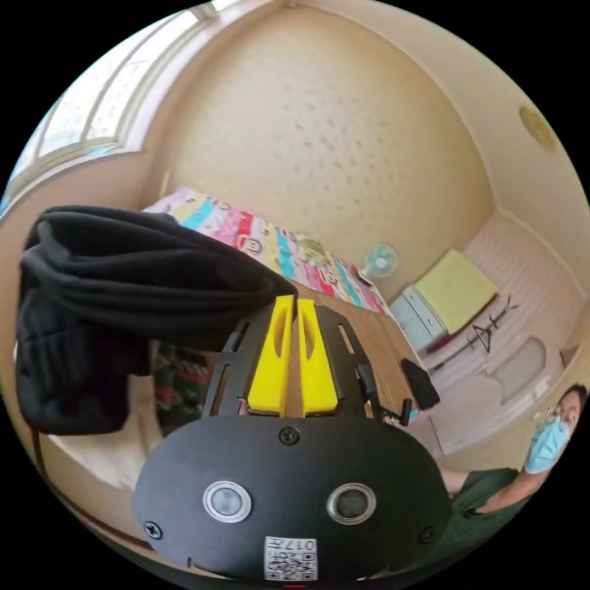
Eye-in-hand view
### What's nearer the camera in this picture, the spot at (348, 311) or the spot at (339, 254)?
the spot at (348, 311)

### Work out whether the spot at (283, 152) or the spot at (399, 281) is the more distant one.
the spot at (399, 281)

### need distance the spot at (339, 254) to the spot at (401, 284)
4.5 ft

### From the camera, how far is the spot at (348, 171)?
4.5 ft

